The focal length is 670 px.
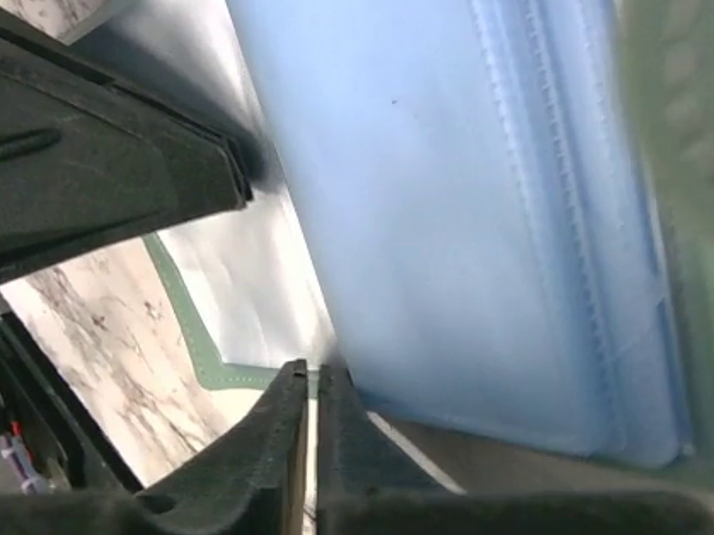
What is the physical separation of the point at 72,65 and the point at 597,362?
11.3 cm

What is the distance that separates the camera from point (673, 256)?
0.075m

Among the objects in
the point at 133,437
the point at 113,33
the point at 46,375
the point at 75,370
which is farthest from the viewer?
the point at 46,375

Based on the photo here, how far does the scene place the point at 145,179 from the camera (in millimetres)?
133

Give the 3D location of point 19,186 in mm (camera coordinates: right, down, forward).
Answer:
(-67, -16, 131)

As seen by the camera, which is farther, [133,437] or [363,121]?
[133,437]

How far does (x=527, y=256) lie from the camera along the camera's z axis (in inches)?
3.30

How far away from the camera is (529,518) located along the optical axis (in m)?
0.032

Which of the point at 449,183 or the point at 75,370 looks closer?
the point at 449,183

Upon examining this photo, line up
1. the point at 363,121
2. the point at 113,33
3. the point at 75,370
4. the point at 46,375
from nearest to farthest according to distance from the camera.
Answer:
the point at 363,121, the point at 113,33, the point at 75,370, the point at 46,375

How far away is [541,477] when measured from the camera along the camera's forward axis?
4.69 inches

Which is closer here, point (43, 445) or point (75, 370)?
point (75, 370)

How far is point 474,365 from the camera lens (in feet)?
0.323

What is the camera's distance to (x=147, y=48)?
6.34 inches

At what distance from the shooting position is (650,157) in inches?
2.84

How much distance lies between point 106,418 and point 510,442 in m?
0.256

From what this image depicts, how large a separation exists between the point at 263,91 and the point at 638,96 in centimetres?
6.6

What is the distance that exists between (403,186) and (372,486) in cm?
4.2

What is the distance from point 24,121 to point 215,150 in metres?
0.036

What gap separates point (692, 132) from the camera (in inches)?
2.71

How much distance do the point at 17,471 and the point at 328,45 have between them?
18.39 inches

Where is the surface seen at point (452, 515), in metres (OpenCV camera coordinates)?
(0.005, 0.012, 0.032)

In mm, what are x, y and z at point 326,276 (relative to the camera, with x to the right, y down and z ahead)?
(-6, 2, 123)
